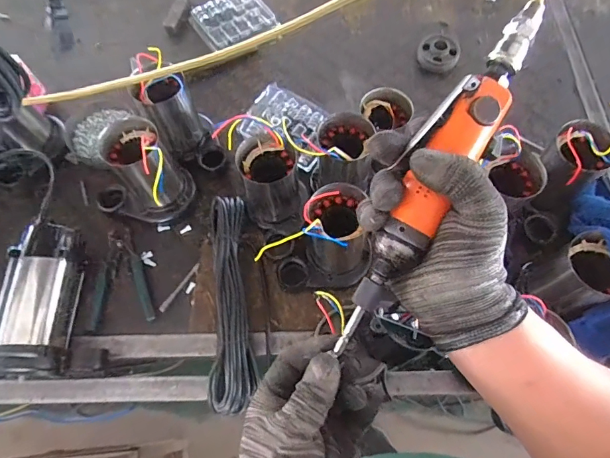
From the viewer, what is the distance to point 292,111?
0.848m

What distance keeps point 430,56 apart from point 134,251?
737 millimetres

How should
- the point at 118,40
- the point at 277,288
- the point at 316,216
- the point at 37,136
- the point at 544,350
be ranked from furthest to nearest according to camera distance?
1. the point at 118,40
2. the point at 37,136
3. the point at 277,288
4. the point at 316,216
5. the point at 544,350

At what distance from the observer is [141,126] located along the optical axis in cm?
66.0

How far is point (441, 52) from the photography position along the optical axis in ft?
2.944

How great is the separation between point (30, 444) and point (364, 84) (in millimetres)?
1494

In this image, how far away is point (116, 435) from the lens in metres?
1.400

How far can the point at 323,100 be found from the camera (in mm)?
885

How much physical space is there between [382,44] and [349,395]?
880 mm

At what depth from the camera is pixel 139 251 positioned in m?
0.737

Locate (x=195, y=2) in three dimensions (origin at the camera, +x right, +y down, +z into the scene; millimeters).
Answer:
(-258, -535, 973)

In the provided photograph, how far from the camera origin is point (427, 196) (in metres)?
0.273

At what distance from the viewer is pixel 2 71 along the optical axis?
474 mm

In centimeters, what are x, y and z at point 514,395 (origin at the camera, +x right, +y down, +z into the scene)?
(15.2, 12.0, 28.9)

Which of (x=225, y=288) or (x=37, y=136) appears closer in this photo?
(x=225, y=288)

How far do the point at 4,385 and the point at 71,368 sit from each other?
0.148m

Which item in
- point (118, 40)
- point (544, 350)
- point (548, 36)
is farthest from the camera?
point (118, 40)

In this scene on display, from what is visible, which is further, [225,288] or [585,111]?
[585,111]

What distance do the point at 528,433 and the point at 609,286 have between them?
14.12 inches

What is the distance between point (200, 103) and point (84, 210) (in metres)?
0.316

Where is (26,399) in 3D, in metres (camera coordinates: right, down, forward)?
(-0.435, 0.268, 0.655)

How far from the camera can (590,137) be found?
60.8 cm

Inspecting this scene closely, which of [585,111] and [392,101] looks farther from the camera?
[585,111]
